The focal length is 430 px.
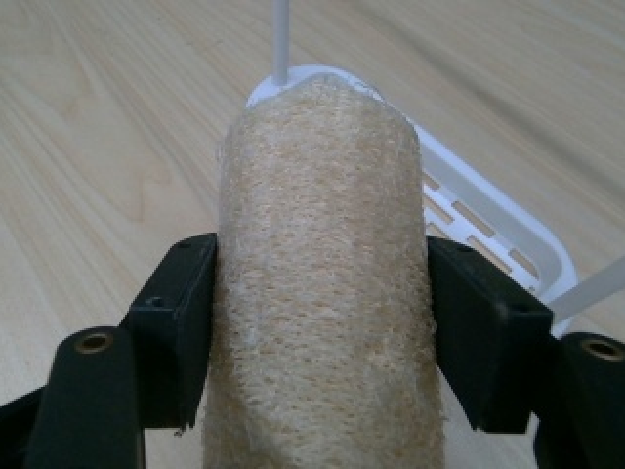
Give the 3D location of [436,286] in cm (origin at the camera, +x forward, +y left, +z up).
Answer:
(8.5, -2.4, -1.0)

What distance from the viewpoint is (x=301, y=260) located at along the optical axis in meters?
0.068

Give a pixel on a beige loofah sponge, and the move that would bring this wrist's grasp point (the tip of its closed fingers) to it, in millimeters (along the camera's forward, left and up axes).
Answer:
(319, 294), offset (-46, -2, -1)

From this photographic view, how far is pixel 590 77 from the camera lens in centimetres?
25.4

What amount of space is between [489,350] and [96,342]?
6.2 cm

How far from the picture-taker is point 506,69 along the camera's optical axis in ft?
0.828

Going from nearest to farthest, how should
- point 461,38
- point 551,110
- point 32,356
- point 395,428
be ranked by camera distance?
point 395,428
point 32,356
point 551,110
point 461,38

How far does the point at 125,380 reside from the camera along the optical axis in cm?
5.4

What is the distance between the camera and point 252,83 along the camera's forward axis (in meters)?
0.232

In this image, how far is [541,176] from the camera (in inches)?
8.49

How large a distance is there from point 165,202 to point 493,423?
0.161 meters

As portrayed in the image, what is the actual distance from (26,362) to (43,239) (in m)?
0.054

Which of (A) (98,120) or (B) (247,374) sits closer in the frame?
(B) (247,374)

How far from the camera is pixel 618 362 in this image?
65mm

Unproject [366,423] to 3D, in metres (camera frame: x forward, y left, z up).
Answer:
(0.063, -0.008, -0.028)

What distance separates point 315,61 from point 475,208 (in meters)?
0.123

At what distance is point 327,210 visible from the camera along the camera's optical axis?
7.1 centimetres

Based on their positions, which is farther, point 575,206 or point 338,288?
point 575,206

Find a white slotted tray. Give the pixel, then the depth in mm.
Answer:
[489, 229], 196 mm
